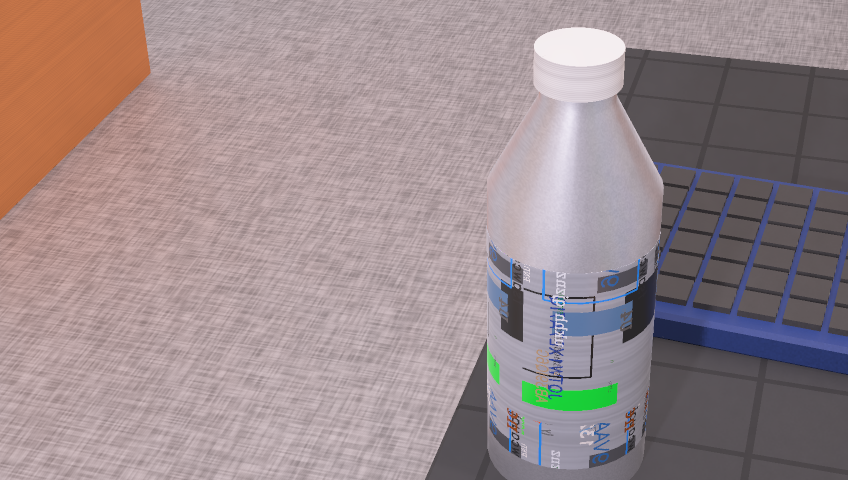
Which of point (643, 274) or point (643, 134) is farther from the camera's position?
point (643, 134)

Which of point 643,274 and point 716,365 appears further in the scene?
point 716,365

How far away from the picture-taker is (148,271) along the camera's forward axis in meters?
2.12

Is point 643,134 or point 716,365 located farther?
point 643,134

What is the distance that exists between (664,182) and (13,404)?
4.453ft

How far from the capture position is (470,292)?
2.05 meters

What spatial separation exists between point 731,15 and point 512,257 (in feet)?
8.05

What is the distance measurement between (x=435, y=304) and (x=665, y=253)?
138.2 cm

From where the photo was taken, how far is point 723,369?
0.60 meters

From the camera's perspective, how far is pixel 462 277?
2083 millimetres

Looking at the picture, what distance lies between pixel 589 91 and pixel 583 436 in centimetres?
13.3

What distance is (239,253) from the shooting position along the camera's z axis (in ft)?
7.06

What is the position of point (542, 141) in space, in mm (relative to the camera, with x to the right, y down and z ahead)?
(39, -33, 475)

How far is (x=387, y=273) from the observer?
209.7 centimetres

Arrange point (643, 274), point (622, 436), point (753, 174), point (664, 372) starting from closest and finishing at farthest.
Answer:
point (643, 274) < point (622, 436) < point (664, 372) < point (753, 174)

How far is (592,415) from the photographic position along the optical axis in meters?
0.52

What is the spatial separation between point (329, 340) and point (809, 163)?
1.27 meters

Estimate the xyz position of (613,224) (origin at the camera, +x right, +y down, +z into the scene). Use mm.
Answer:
(63, -5, 474)

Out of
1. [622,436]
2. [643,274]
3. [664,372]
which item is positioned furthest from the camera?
[664,372]

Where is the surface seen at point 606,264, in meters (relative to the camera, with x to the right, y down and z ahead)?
(0.062, 0.008, 0.482)

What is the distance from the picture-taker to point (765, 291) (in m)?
0.62

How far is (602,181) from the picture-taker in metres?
0.47
